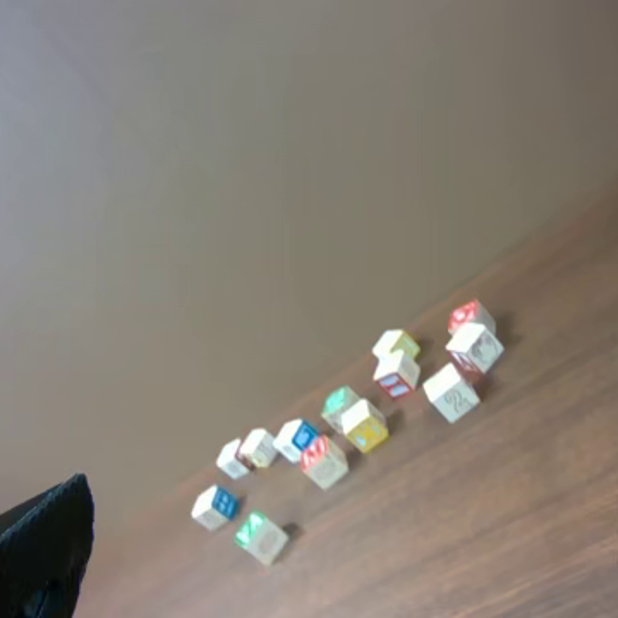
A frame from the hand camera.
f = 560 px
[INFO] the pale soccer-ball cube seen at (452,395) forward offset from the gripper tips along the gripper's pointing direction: 11.7 inches
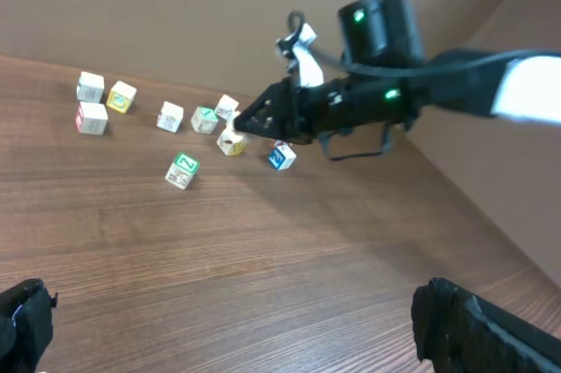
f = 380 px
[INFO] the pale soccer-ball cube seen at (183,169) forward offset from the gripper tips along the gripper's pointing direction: 14.2 inches
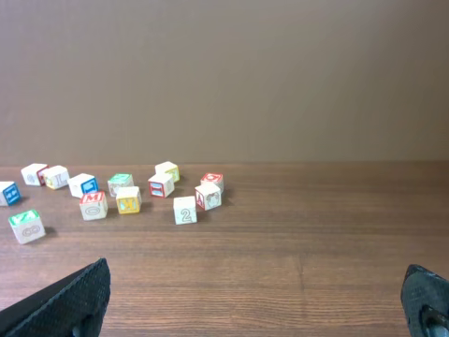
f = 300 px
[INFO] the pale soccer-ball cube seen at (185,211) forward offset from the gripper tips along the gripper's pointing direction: 11.6 inches
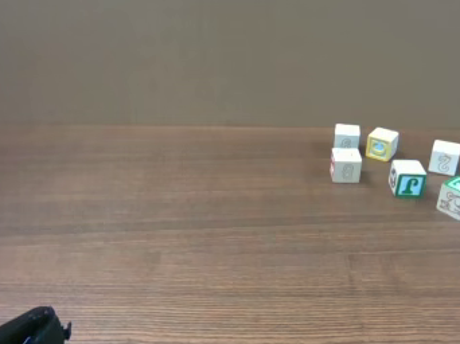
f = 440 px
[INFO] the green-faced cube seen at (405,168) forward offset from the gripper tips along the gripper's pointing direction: 13.7 inches
